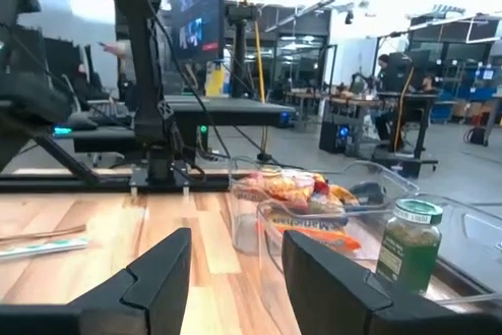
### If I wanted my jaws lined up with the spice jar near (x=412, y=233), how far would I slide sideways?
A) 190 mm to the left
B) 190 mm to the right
B

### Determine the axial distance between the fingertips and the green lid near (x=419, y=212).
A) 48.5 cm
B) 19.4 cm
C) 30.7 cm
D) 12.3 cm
B

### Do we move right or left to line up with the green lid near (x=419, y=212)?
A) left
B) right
B

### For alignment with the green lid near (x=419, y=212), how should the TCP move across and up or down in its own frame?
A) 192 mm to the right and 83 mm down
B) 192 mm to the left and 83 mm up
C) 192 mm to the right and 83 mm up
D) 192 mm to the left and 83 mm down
A

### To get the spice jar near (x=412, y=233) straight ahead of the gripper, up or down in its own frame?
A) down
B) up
A

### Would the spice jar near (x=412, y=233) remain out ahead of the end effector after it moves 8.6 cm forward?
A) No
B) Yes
B

